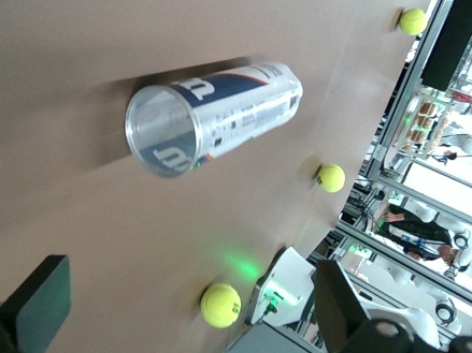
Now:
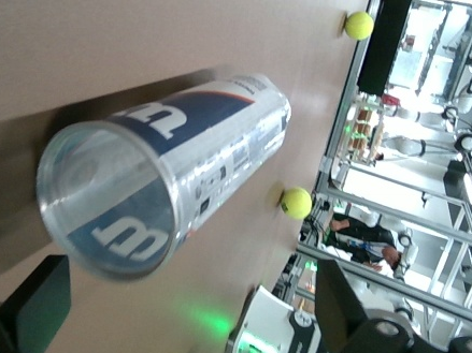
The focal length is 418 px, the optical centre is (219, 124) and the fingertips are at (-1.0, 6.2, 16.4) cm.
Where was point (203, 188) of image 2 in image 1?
[217, 131]
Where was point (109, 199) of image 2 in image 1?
[165, 134]
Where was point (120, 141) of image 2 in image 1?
[175, 99]
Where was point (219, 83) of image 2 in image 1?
[246, 68]
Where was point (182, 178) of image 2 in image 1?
[204, 123]
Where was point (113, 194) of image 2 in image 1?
[168, 132]
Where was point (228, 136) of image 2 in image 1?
[241, 103]
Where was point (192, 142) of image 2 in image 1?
[215, 103]
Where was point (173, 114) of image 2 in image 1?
[206, 86]
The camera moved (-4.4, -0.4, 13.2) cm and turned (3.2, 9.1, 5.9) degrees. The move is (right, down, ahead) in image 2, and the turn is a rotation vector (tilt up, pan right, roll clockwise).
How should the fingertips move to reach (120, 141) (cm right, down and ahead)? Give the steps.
Match in image 1: (175, 99)
Lens distortion: small, but the parallax is too slight for a reliable depth
Depth by eye ≈ 21.0 cm
Right of the camera = (x - centre x) · depth / focal length = (120 - 219) · 21.0 / 418 = -5.0 cm
Down from the camera = (y - centre y) · depth / focal length = (141 - 124) · 21.0 / 418 = 0.9 cm
Offset = (right, down, depth) - fingertips = (-5.0, 0.9, 21.0) - (-1.0, 6.2, 16.4) = (-4.0, -5.3, 4.6) cm
Between the fingers? no
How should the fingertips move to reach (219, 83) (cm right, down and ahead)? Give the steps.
Match in image 1: (246, 68)
Lens distortion: small
With the camera's turn undone = (246, 68) rotated by (-3.2, -9.1, -5.9) degrees = (175, 92)
Parallax in x = 175 - 219 = -44 px
Pixels from centre = 175 - 219 = -44 px
Depth = (focal length · move right - pixels from centre · move ahead) / parallax = (418 · (-4.4) - (-44) · 13.2) / (-44) = (-1839.2 - (-580.8)) / (-44) = -1258.4 / (-44) = 28.6 cm
Right of the camera = (x - centre x) · depth / focal length = (219 - 219) · 28.6 / 418 = 0.0 cm
Down from the camera = (y - centre y) · depth / focal length = (83 - 124) · 28.6 / 418 = -2.8 cm
Offset = (right, down, depth) - fingertips = (0.0, -2.8, 28.6) - (-1.0, 6.2, 16.4) = (1.0, -9.0, 12.2) cm
Between the fingers? no
